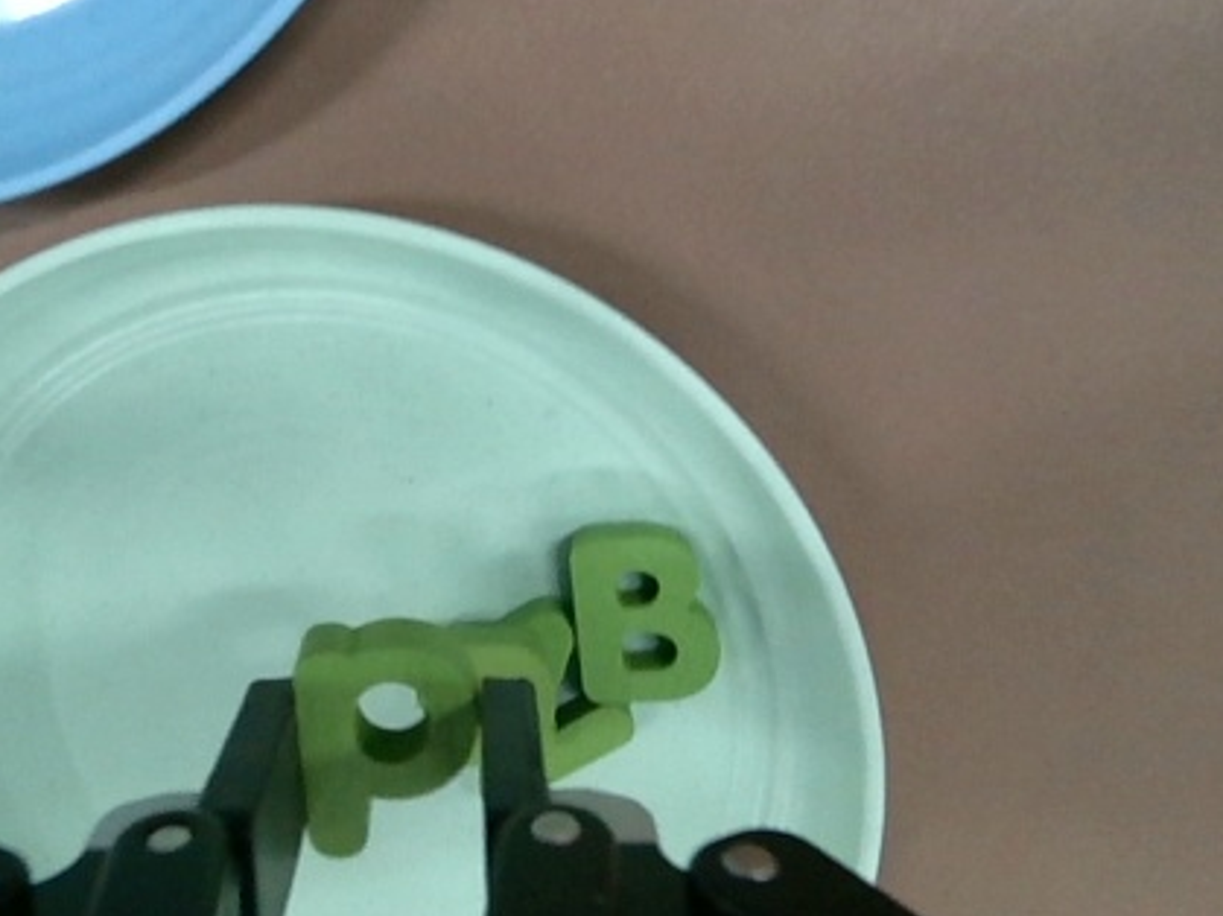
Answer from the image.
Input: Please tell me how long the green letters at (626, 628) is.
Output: approximately 1.3 inches
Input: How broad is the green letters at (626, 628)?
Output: approximately 0.9 inches
